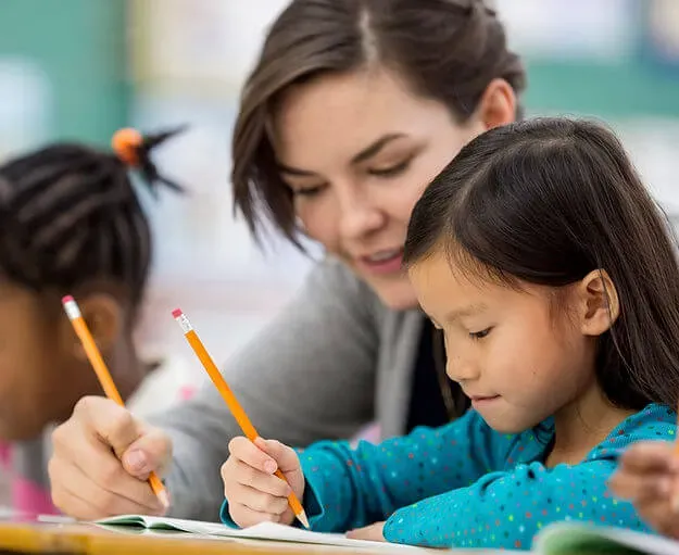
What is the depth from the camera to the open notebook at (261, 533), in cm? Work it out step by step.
Edges: (96, 521), (427, 550)
Real size across the view ≈ 21.2 cm
Apparent size = √((427 − 96)² + (550 − 521)²) = 332 px
Focal length ≈ 2310 px
Depth = focal length × real size ÷ apparent size = 2310 × 21.2 ÷ 332 = 147.5 cm
